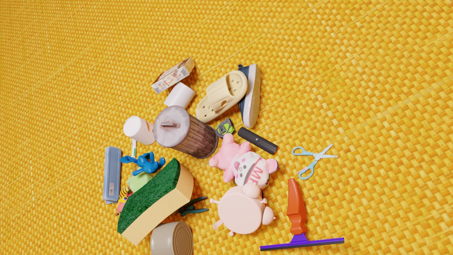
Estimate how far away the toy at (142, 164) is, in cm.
113.1
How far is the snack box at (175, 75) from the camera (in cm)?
121.1
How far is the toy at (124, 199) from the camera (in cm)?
116.4
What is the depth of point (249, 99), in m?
1.027
